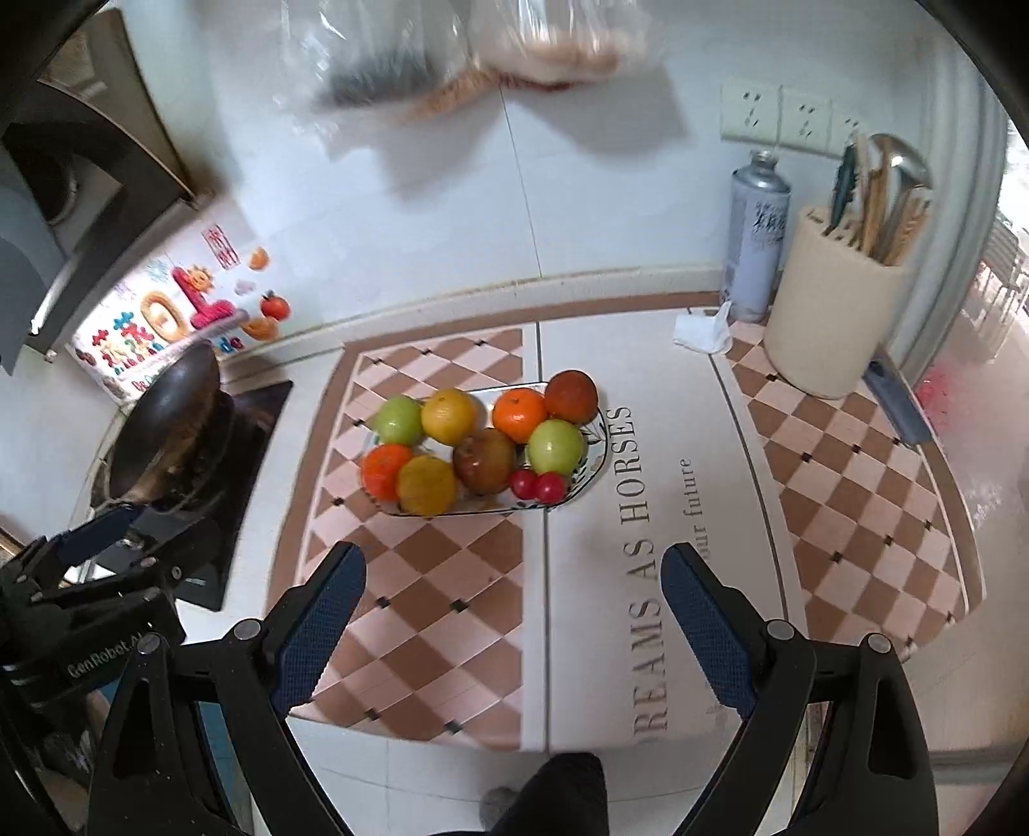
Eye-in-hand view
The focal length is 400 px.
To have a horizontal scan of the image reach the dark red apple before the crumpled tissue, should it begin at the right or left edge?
left
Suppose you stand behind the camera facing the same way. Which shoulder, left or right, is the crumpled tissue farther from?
left
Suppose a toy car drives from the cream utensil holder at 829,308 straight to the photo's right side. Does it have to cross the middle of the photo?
no
